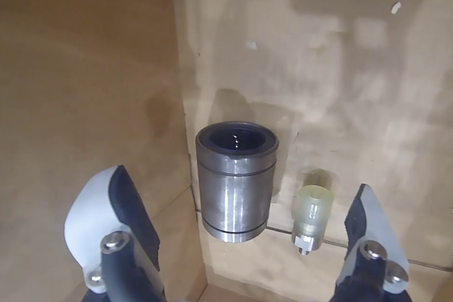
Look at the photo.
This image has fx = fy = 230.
Which half of the picture (right or left) would you mask so that the part of the cardboard box at <59, 93> stays visible?
right
Splitting the photo down the middle, which half would be wrong to throw away if the part of the cardboard box at <59, 93> is needed, right or left?
left
